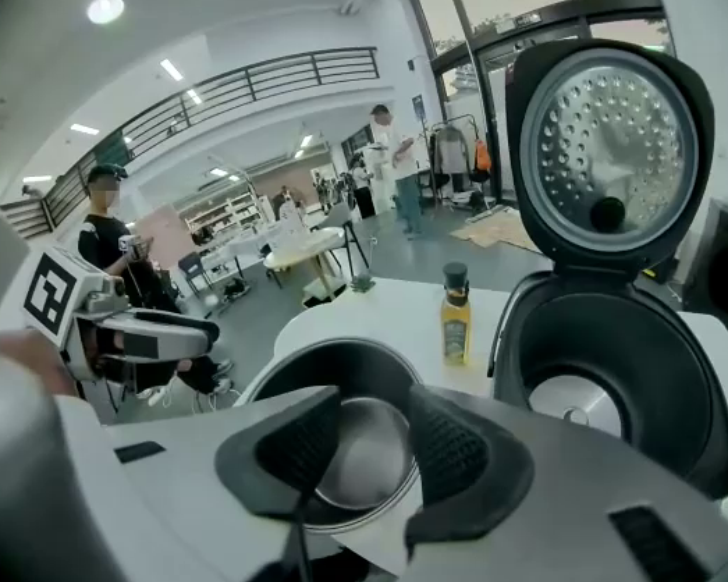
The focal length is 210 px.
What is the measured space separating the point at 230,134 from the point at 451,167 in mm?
3724

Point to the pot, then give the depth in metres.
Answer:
(343, 379), 0.343 metres

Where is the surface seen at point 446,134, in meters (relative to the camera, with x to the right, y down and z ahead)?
(1.264, -2.456, 2.663)

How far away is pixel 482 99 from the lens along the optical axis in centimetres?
207.9

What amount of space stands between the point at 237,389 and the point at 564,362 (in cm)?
194.5

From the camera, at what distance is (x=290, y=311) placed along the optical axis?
2153 millimetres

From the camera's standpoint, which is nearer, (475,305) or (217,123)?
(475,305)

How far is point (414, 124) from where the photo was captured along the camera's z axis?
3228mm

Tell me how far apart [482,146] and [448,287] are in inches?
125.22

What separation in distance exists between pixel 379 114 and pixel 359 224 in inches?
82.71

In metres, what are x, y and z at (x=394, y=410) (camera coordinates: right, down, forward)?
(0.050, 0.202, 0.328)

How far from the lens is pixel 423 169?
3.522 meters

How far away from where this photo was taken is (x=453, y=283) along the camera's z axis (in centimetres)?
27.2

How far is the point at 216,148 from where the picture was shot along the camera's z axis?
305.5cm

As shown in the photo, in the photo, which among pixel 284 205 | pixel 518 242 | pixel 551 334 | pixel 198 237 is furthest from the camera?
pixel 198 237

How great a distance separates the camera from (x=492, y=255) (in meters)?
1.912

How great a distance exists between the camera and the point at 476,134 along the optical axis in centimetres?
227.5

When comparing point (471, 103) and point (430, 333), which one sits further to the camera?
point (471, 103)
